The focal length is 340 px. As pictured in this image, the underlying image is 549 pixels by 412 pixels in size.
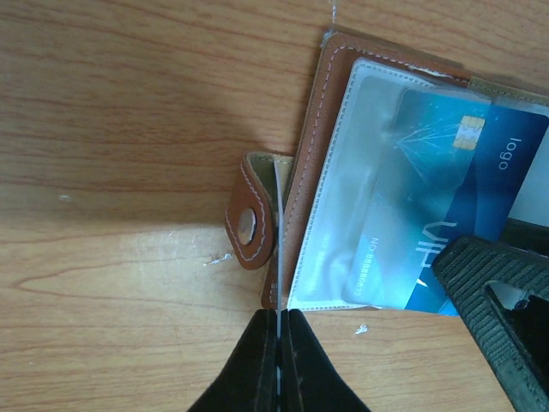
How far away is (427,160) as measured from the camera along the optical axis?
0.12m

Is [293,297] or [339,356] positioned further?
[339,356]

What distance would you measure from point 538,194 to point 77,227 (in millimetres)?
180

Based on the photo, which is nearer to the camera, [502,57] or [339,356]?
[502,57]

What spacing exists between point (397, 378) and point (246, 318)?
0.343 ft

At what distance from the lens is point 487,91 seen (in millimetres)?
123

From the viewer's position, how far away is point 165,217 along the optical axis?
0.372 ft

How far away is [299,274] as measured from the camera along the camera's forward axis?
12.6 cm

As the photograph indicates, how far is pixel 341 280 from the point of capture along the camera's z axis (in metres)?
0.13

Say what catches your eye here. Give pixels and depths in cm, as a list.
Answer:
- blue credit card [463,215]: 12.5 cm

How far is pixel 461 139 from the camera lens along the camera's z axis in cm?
11.3

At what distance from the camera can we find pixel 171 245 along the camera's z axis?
0.387 feet

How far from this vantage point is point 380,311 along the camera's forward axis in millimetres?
160

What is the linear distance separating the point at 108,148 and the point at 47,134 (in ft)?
0.05

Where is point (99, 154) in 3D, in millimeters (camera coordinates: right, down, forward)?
(-52, -16, 100)

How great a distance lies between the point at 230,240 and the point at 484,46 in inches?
4.58

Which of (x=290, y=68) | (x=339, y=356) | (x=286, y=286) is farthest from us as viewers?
(x=339, y=356)

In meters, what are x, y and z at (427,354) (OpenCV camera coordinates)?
(0.086, 0.082, 0.184)
